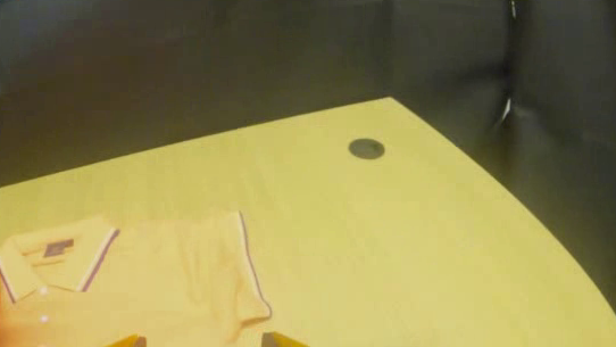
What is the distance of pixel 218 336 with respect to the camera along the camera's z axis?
11.93 inches

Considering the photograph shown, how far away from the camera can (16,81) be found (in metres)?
0.434

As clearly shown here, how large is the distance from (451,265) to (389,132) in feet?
1.058

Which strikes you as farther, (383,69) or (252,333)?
(383,69)

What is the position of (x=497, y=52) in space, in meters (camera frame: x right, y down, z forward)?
(0.475, -0.314, 0.748)

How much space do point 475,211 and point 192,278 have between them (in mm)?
367

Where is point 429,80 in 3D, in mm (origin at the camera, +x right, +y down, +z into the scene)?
(270, -220, 734)

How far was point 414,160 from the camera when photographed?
0.556 metres

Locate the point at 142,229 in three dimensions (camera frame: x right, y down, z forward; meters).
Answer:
(-0.211, 0.083, 0.432)

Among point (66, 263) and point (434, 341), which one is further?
point (66, 263)

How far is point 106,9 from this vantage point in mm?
445

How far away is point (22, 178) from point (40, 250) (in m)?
0.252

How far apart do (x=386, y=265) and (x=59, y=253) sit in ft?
1.330

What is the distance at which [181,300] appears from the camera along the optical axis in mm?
341

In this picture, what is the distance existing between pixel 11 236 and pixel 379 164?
57.6 centimetres

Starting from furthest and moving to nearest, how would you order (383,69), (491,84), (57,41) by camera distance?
(491,84) → (383,69) → (57,41)

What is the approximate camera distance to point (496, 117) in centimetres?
84.5

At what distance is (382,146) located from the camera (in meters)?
0.596

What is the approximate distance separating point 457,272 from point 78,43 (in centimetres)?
63.1

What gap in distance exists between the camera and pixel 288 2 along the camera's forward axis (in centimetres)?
56.0

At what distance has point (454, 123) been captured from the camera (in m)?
0.813

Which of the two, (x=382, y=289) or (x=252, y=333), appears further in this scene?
(x=382, y=289)

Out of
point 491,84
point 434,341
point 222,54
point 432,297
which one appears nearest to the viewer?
point 434,341
